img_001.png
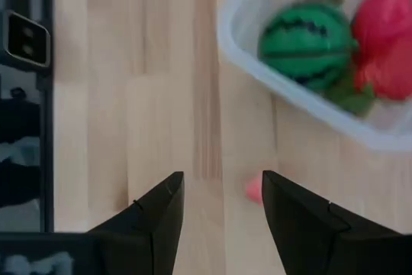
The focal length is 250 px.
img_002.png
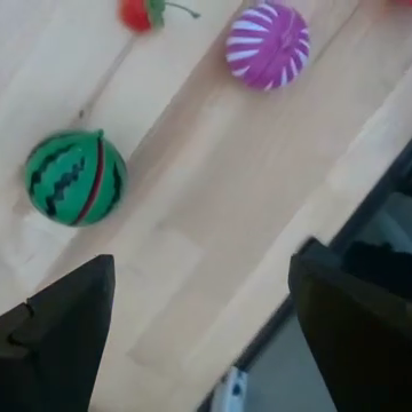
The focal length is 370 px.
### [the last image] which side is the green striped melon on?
left

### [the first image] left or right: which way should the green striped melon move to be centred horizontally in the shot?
left

